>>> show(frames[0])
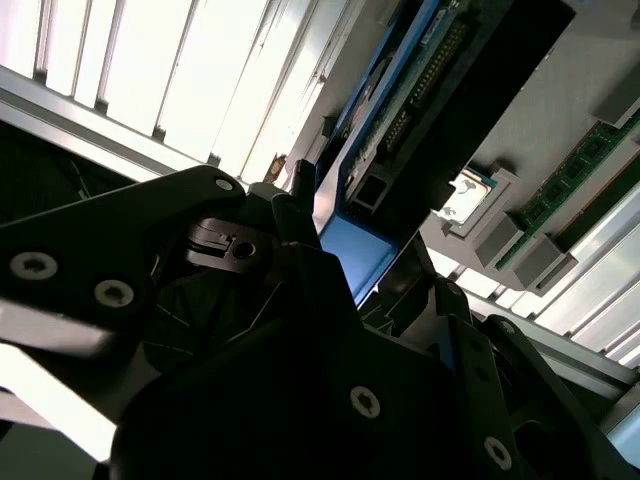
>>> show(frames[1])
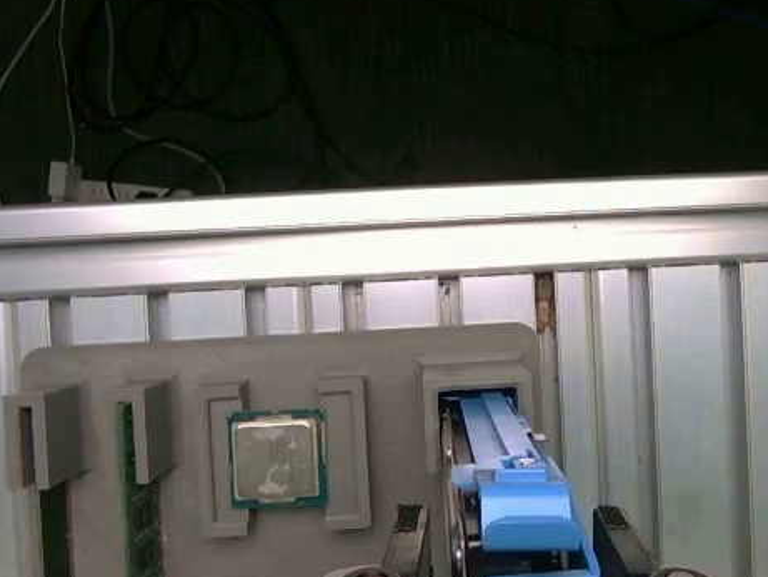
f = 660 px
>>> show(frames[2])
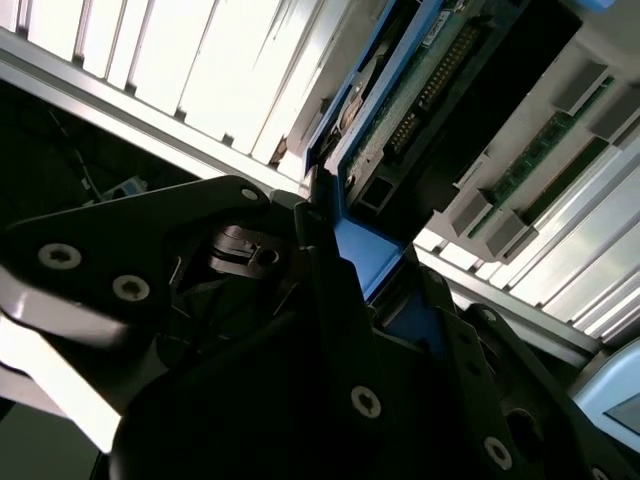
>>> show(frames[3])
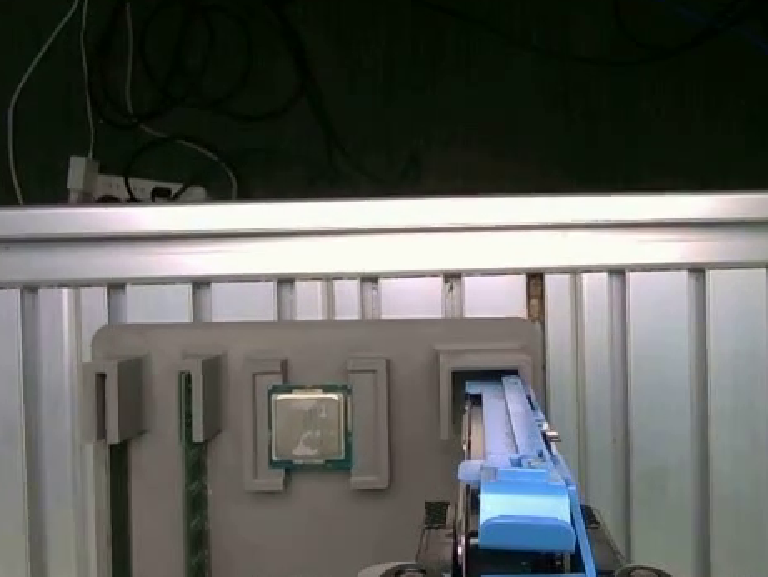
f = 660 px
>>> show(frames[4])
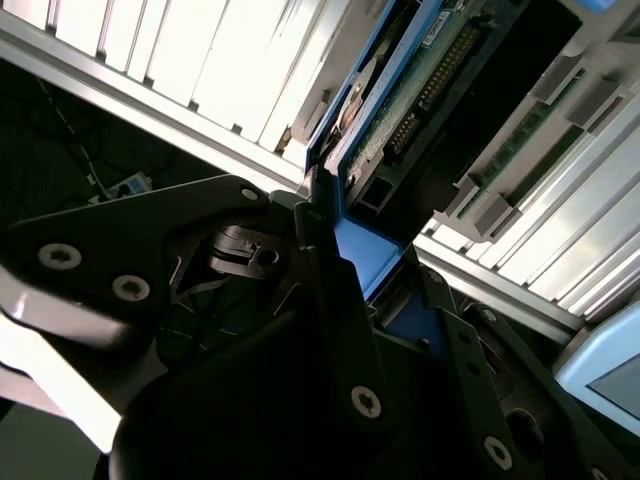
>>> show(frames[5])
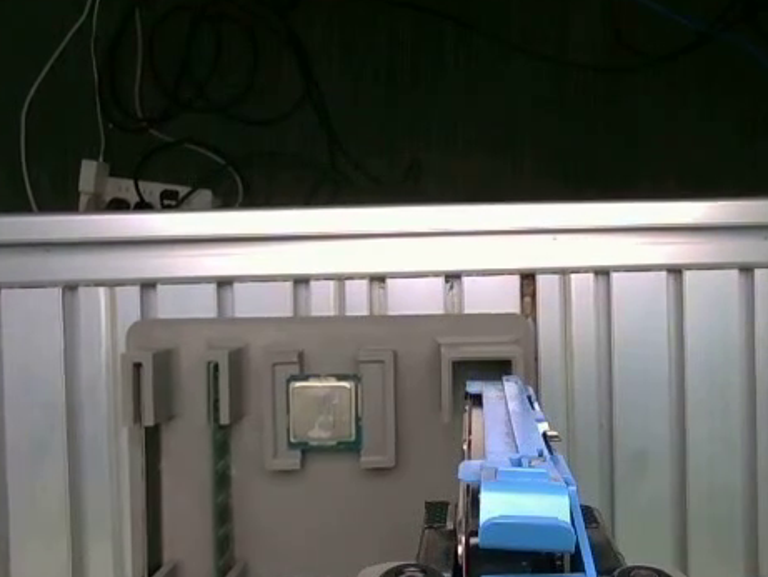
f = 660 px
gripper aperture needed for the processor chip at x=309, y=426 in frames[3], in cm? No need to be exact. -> 4 cm, roughly.
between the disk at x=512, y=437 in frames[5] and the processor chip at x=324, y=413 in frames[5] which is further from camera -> The processor chip, it's more distant.
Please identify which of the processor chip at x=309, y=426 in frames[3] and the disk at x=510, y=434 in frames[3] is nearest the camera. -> The disk, I think.
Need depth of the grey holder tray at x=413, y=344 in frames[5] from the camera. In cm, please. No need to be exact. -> Around 34 cm.
